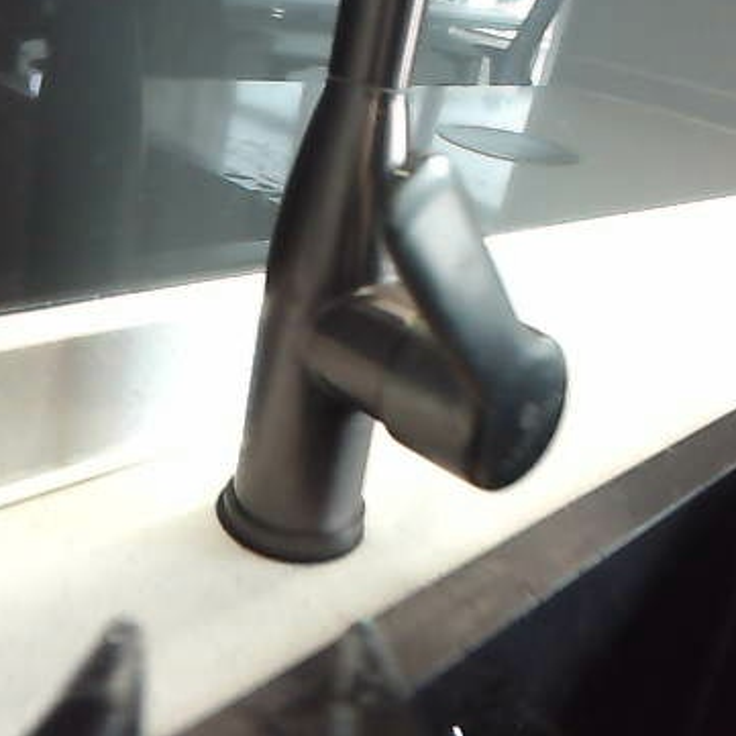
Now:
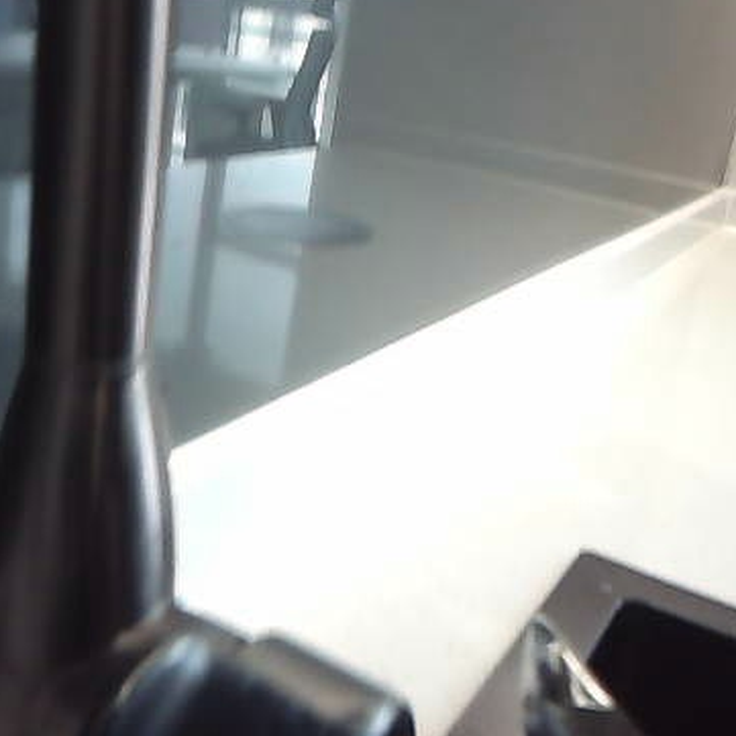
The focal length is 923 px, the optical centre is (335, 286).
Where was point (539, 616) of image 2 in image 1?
[689, 440]
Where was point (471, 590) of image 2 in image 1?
[630, 413]
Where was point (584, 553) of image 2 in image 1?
out of view
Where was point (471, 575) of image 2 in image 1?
[632, 405]
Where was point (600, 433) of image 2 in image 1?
out of view
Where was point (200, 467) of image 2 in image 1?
hidden
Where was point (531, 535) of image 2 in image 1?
[692, 390]
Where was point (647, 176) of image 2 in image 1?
out of view
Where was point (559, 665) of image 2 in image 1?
on the gripper
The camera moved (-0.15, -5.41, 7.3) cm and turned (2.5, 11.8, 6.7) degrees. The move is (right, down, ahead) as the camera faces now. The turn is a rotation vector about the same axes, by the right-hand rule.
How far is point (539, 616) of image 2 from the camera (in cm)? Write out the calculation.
Same point in image 1: (689, 440)
Lens distortion: small
Corrected for the turn = (689, 440) rotated by (-2.5, -11.8, -6.7) degrees = (503, 442)
Parallax in y = 442 - 616 = -174 px
Pixels from centre = 442 - 286 = 156 px
Depth = (focal length × move down - pixels from centre × move ahead) / parallax = (923 × (-5.41) - 156 × 7.3) / (-174) = (-4993.43 - 1138.8) / (-174) = -6132.23 / (-174) = 35.2 cm
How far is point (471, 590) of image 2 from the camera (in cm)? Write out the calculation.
Same point in image 1: (630, 413)
Lens distortion: small
Corrected for the turn = (630, 413) rotated by (-2.5, -11.8, -6.7) degrees = (447, 425)
Parallax in y = 425 - 590 = -165 px
Pixels from centre = 425 - 286 = 139 px
Depth = (focal length × move down - pixels from centre × move ahead) / parallax = (923 × (-5.41) - 139 × 7.3) / (-165) = (-4993.43 - 1014.7) / (-165) = -6008.13 / (-165) = 36.4 cm
